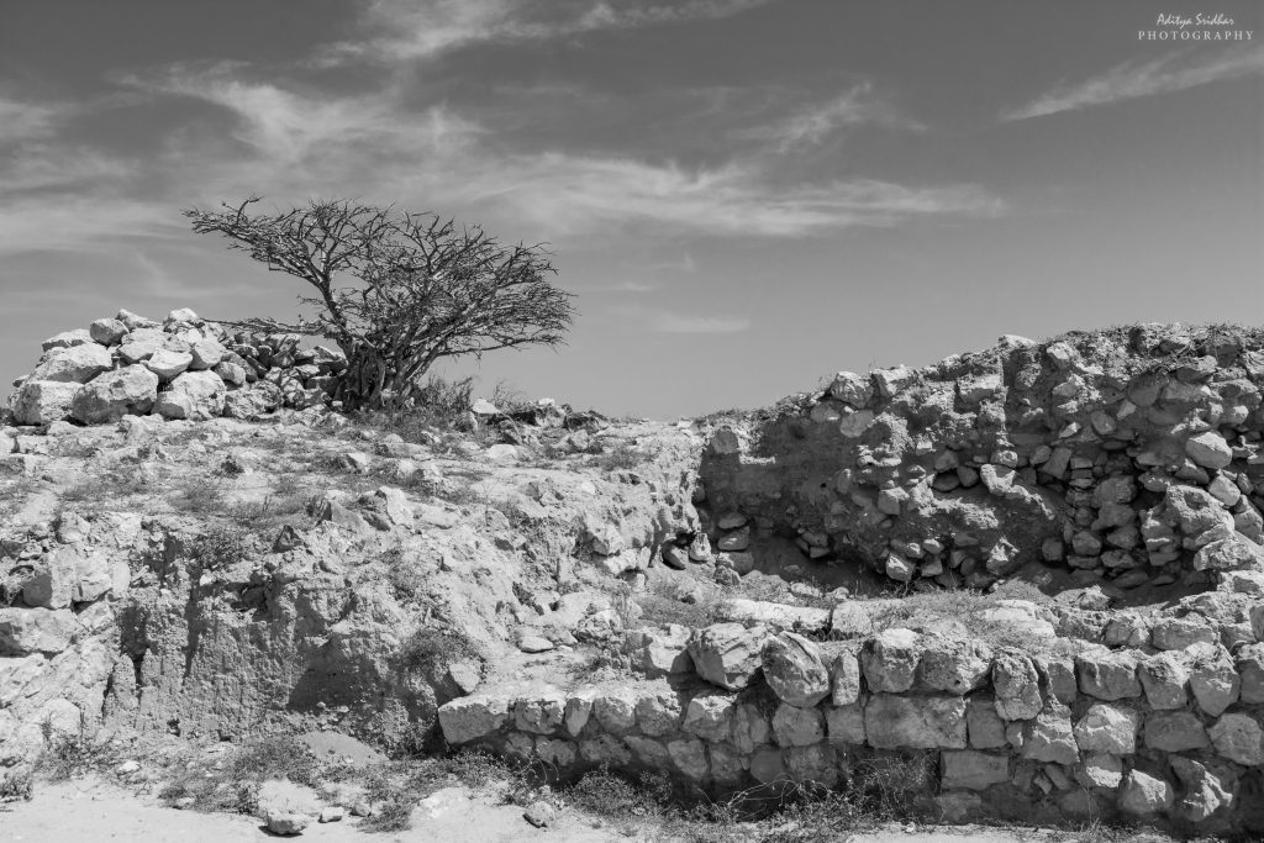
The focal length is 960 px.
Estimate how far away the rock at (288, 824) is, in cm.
533.6
